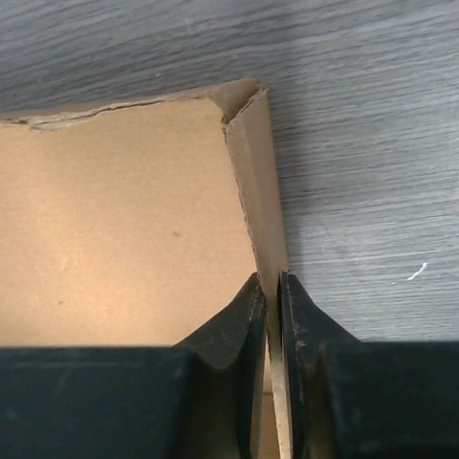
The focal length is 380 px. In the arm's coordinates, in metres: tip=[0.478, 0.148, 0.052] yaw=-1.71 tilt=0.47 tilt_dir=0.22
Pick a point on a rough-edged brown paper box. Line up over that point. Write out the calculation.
Rough-edged brown paper box: at (127, 215)
Where the gripper would land: (281, 250)
Error right in the picture ≈ -0.079 m
Error up in the picture ≈ 0.009 m
Picture right, in the arm's axes = (cos(yaw), sin(yaw)) = (cos(-1.71), sin(-1.71)) = (-0.139, -0.990)
Picture up, in the arm's axes = (-sin(yaw), cos(yaw)) = (0.990, -0.139)
Move = error right × picture right + error up × picture up = -0.079 × (-0.139, -0.990) + 0.009 × (0.990, -0.139) = (0.020, 0.077) m
Goal = tip + move = (0.478, 0.148) + (0.020, 0.077) = (0.498, 0.225) m
Distance to move = √(0.020² + 0.077²) = 0.080 m
Already lined up (within 0.02 m)? 0.080 ≥ 0.02, so no
